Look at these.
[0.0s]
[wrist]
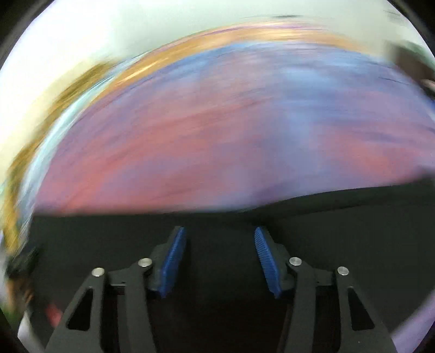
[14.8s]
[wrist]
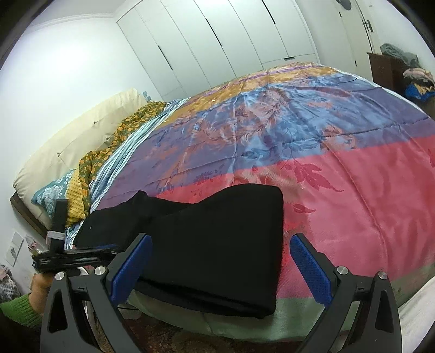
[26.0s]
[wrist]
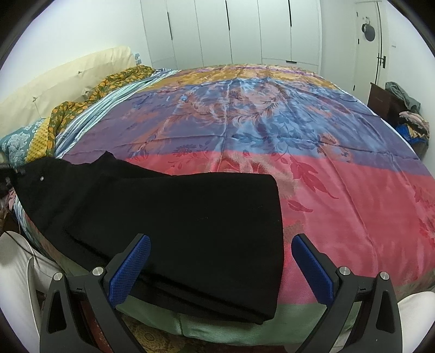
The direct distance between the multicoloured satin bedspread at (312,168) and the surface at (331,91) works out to 653 mm.
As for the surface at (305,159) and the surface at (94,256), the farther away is the surface at (305,159).
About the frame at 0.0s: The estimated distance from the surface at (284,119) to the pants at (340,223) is 112 mm.
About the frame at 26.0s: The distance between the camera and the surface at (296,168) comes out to 253 mm.
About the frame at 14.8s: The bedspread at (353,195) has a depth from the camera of 179 mm.
